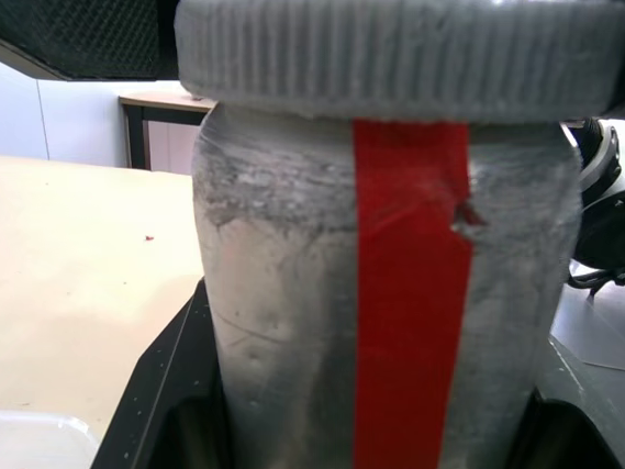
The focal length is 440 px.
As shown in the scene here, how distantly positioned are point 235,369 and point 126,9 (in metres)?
0.051

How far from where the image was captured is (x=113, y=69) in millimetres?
62

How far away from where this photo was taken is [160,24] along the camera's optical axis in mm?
61

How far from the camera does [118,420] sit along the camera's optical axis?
0.056m

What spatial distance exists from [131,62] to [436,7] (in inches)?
1.66

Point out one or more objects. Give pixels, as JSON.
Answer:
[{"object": "jar", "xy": [386, 305]}]

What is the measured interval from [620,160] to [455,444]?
244 millimetres

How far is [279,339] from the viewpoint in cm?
5.5

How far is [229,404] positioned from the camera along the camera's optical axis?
6.2cm

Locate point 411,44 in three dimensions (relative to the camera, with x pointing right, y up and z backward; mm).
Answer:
(11, 21, -49)

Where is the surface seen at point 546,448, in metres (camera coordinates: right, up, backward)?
(0.033, -0.030, -0.059)

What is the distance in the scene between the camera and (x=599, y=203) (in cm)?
25.0

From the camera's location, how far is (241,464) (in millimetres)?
65

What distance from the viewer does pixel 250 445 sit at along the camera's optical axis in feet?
0.202

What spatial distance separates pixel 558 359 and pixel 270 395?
0.140ft
